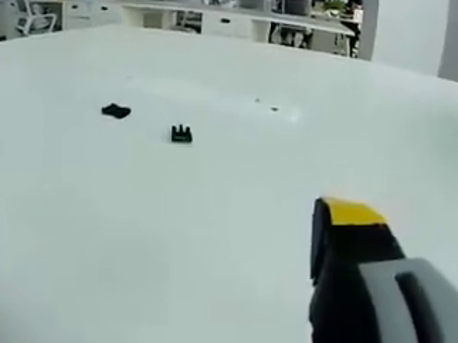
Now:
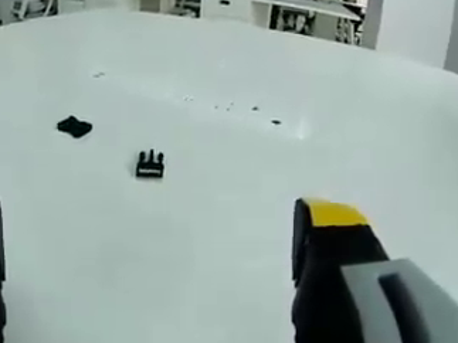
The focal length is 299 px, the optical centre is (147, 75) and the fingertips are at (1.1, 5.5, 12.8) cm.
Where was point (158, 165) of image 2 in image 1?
[188, 137]
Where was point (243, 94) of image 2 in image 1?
[249, 97]
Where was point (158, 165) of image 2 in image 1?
[188, 137]
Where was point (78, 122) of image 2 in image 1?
[117, 110]
